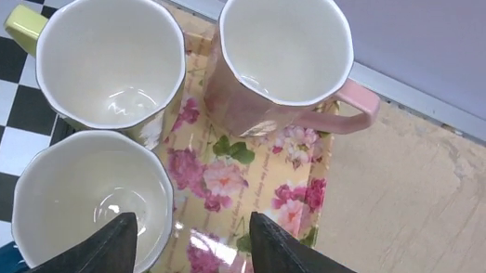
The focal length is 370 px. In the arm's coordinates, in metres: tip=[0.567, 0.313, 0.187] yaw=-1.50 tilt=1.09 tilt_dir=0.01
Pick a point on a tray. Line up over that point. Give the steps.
Tray: at (227, 177)
Spot straight below the gripper: (174, 237)
Offset right in the picture ≈ 0.044 m
Offset up in the picture ≈ 0.051 m
Picture right, in the arm's axes = (cos(yaw), sin(yaw)) = (cos(-1.50), sin(-1.50)) = (0.071, -0.997)
Picture up, in the arm's axes = (-sin(yaw), cos(yaw)) = (0.997, 0.071)
Move = offset right * picture right + offset up * picture up = 0.044 * (0.071, -0.997) + 0.051 * (0.997, 0.071) = (0.054, -0.040) m
Target = tip + move = (0.567, 0.313) + (0.054, -0.040) = (0.621, 0.273) m
Length of the move = sqrt(0.054^2 + (-0.040)^2) = 0.067 m
Lined up before moving (within 0.02 m)? 0.067 >= 0.02, so no
